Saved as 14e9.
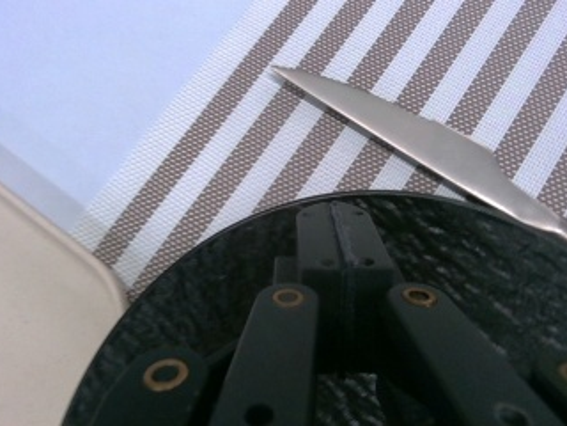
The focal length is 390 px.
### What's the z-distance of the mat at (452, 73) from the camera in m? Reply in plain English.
The estimated depth of the mat at (452, 73) from the camera is 0.165 metres.

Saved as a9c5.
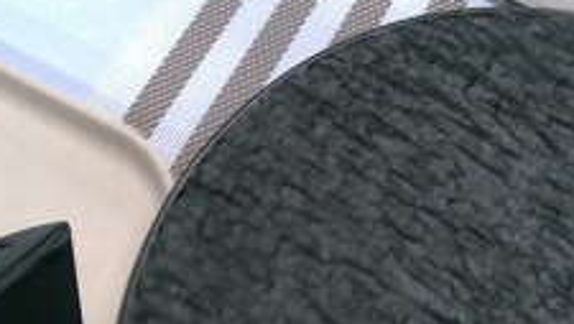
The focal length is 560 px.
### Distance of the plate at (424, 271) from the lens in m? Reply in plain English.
The camera depth at the plate at (424, 271) is 0.144 metres.

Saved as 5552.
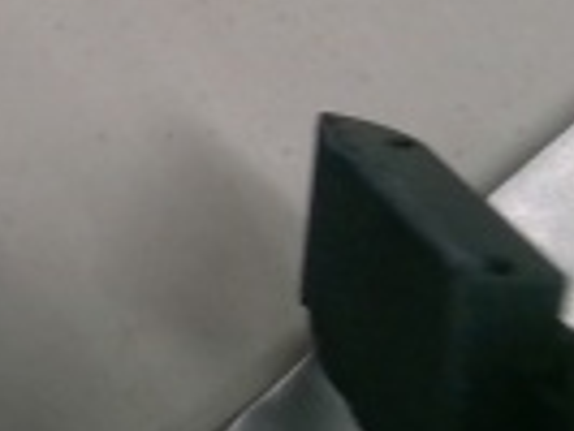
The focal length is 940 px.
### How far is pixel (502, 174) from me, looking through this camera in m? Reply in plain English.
Along the camera's viewing axis, pixel (502, 174) is 0.136 metres out.

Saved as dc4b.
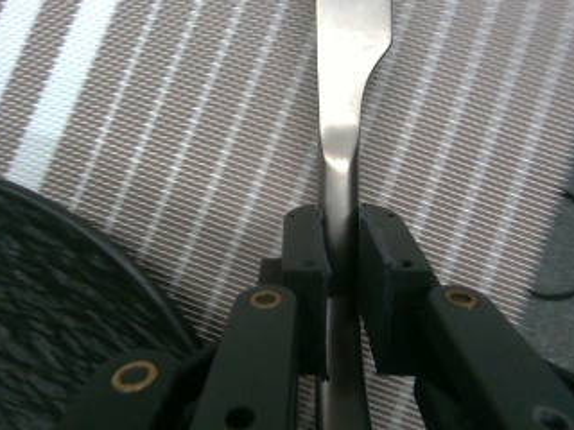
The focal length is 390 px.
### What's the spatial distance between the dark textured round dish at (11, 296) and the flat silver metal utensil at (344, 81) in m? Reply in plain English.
The vector from the dark textured round dish at (11, 296) to the flat silver metal utensil at (344, 81) has a length of 0.100 metres.

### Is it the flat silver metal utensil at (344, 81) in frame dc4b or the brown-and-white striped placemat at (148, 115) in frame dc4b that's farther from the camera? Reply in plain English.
Between the flat silver metal utensil at (344, 81) in frame dc4b and the brown-and-white striped placemat at (148, 115) in frame dc4b, the more distant from the lens is the brown-and-white striped placemat.

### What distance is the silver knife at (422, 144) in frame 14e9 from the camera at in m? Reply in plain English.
The depth of the silver knife at (422, 144) in frame 14e9 is 0.155 metres.

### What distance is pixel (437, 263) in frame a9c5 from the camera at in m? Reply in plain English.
Looking through the camera, pixel (437, 263) in frame a9c5 is about 0.144 metres away.

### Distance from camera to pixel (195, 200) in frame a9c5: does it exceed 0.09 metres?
yes

